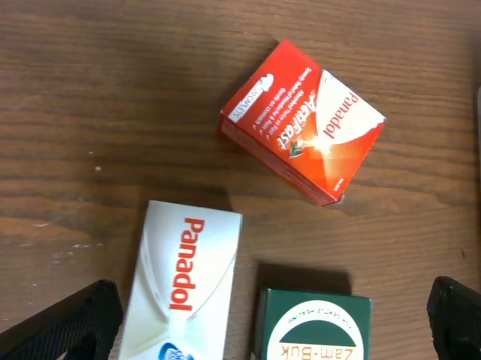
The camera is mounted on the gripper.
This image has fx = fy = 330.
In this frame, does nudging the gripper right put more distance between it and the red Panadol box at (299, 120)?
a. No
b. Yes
a
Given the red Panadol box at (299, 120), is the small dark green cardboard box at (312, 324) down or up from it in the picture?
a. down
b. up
a
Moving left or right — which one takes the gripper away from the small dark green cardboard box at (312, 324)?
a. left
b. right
a
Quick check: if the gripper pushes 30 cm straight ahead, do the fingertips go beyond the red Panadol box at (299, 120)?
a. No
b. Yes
b
